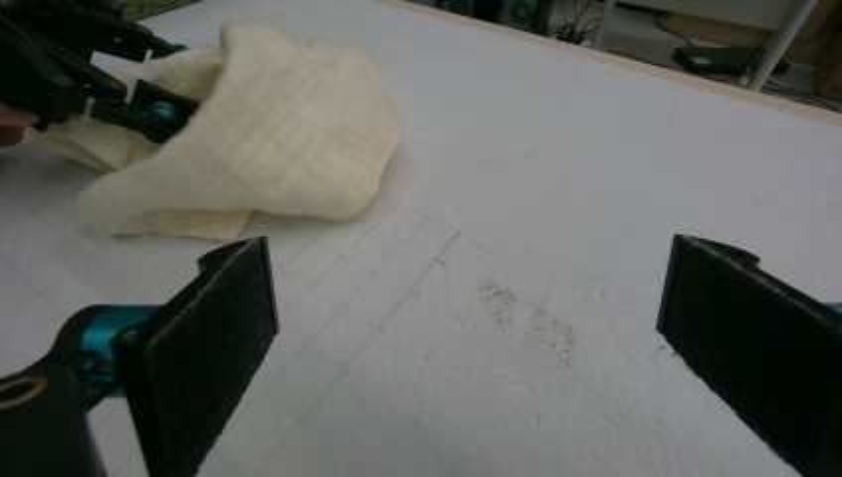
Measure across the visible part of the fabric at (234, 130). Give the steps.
Actual size ≈ 17.8 cm
Endpoints: (78, 159), (389, 102)
Size in pixels = √((389 − 78)² + (159 − 102)²) = 316 px
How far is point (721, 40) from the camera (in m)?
1.994
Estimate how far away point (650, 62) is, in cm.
191.3
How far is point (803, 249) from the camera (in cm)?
22.9
